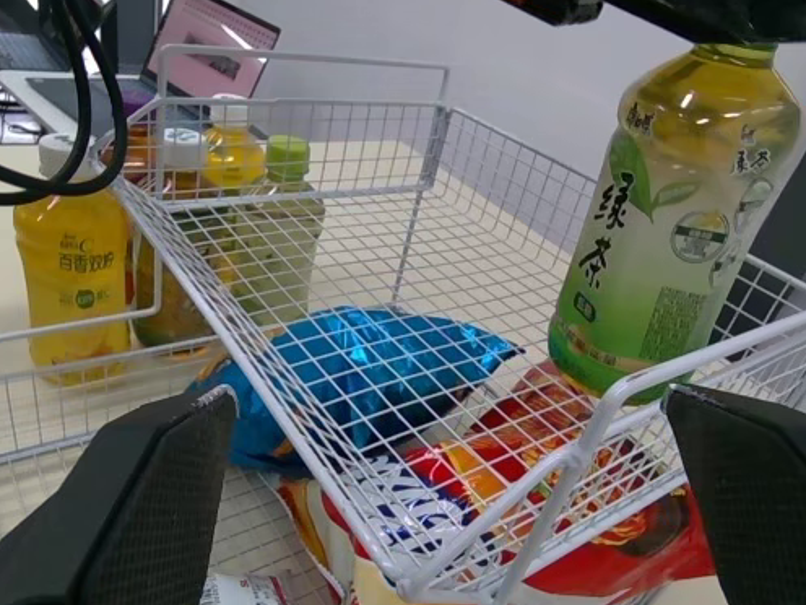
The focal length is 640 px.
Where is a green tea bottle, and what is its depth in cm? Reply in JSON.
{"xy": [704, 139], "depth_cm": 18.9}
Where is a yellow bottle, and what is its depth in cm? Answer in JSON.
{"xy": [72, 238], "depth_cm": 34.2}
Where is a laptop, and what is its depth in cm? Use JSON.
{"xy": [199, 18], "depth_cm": 117.8}
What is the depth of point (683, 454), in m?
0.100
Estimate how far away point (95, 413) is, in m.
0.382
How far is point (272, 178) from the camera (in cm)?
40.9
